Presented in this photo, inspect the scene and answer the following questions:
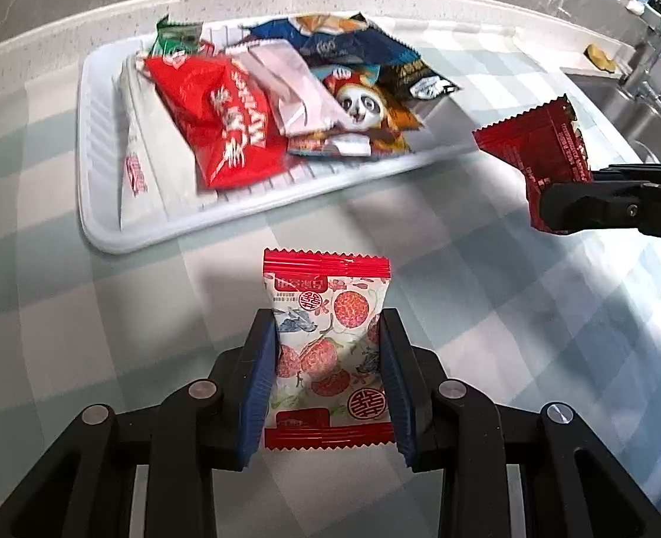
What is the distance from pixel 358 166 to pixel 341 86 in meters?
0.061

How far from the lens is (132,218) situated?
0.644 feet

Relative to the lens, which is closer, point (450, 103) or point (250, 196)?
point (250, 196)

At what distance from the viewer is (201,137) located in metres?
0.217

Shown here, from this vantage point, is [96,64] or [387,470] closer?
[387,470]

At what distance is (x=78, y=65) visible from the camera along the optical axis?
25.6cm

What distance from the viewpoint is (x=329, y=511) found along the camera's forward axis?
0.159 metres

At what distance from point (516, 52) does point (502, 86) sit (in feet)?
0.585

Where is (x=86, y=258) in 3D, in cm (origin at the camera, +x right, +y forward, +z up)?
(-16.1, 20.5, 0.3)

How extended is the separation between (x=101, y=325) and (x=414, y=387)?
0.193 m

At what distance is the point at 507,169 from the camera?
0.335m

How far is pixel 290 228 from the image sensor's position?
250 millimetres

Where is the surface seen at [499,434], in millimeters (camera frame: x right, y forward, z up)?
(35, 65, -35)

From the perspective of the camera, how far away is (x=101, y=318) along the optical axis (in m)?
0.193

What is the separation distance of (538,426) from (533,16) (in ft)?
2.437

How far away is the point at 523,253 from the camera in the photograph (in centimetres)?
27.2

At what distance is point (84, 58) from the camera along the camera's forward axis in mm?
257

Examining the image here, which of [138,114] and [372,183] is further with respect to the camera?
[372,183]

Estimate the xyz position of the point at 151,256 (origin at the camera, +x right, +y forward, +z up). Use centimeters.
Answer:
(-11.4, 21.5, 0.6)

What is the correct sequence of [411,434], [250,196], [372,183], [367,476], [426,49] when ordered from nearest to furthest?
1. [411,434]
2. [367,476]
3. [250,196]
4. [372,183]
5. [426,49]

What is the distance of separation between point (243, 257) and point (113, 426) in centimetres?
17.1

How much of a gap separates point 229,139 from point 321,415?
0.549 feet

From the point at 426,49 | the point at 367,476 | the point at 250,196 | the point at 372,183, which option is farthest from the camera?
the point at 426,49
